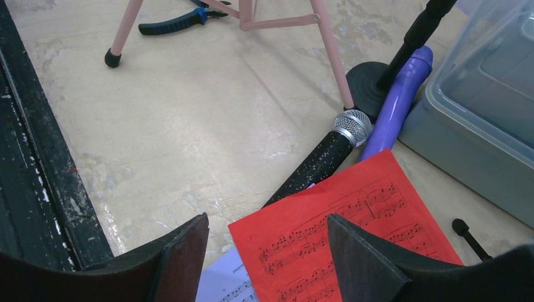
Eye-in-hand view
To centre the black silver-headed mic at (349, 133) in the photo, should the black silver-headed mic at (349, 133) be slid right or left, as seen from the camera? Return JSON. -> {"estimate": "left"}
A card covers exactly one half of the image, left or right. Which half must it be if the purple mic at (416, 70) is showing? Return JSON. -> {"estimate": "left"}
